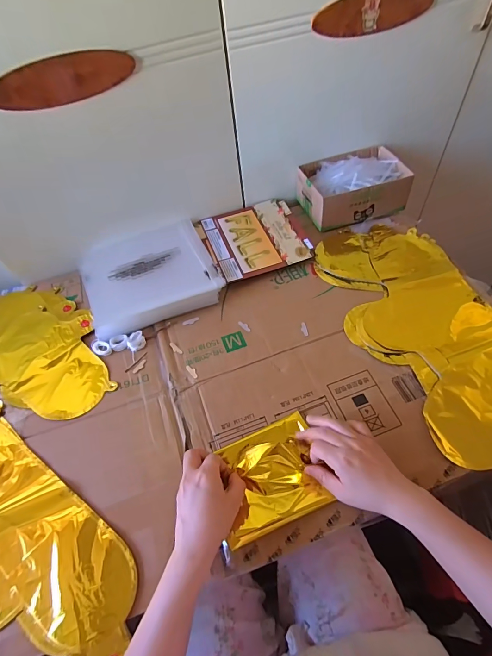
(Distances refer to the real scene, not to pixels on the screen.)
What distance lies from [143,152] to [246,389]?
0.470 m

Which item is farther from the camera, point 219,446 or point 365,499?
point 219,446

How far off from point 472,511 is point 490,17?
0.834 m

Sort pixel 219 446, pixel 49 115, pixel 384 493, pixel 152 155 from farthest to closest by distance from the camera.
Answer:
pixel 152 155
pixel 49 115
pixel 219 446
pixel 384 493

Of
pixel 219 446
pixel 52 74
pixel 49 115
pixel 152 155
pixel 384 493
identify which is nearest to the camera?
pixel 384 493

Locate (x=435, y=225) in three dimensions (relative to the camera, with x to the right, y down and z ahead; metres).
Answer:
(0.774, -0.408, 1.416)

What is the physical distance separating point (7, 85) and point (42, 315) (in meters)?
0.325

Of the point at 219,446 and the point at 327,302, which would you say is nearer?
the point at 219,446

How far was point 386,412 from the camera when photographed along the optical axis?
1.474 ft

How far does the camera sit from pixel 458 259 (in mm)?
1406

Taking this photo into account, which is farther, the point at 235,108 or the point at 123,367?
the point at 235,108

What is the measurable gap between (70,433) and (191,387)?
17.8 cm

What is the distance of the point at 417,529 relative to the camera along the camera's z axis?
338mm

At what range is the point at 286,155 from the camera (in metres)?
0.699

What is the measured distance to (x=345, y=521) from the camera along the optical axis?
0.375 m

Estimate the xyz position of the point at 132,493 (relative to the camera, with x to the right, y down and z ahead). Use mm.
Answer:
(-141, 208, 413)

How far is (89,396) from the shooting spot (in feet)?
1.655

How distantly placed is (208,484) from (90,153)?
575mm

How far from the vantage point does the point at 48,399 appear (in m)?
0.504

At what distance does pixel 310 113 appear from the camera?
0.654 m

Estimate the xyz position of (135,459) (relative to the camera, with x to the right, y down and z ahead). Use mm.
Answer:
(-145, 174, 439)

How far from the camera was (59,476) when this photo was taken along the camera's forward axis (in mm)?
434

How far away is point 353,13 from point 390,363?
0.527 m
